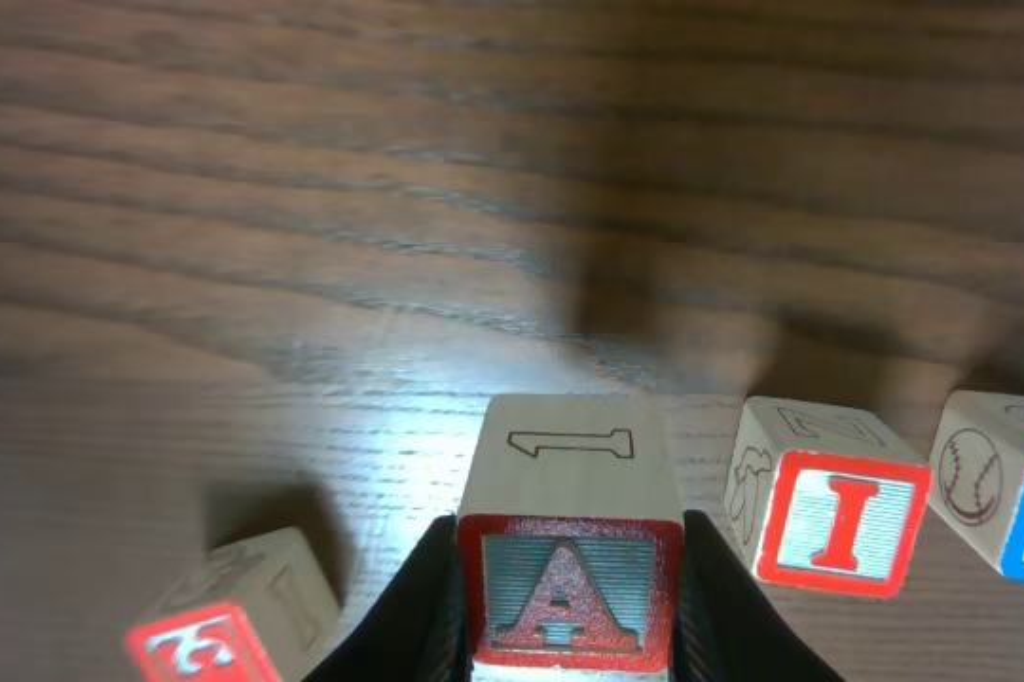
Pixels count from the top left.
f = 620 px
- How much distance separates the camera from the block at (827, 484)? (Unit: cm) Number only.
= 11.7
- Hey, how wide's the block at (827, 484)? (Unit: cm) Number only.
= 4.1
